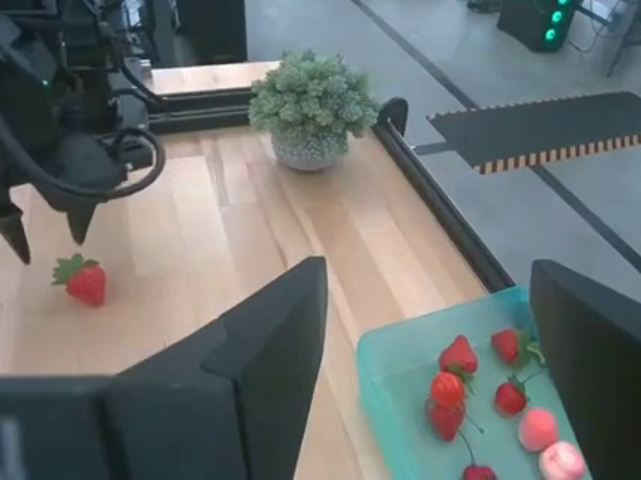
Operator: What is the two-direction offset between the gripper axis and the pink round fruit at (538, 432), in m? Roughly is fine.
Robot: Right 0.11 metres, then down 0.24 metres
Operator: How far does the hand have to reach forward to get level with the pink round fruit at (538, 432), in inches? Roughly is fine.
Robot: About 8 inches
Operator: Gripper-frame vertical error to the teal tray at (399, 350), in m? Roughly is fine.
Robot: Down 0.20 metres
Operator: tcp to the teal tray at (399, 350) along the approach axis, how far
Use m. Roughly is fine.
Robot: About 0.25 metres
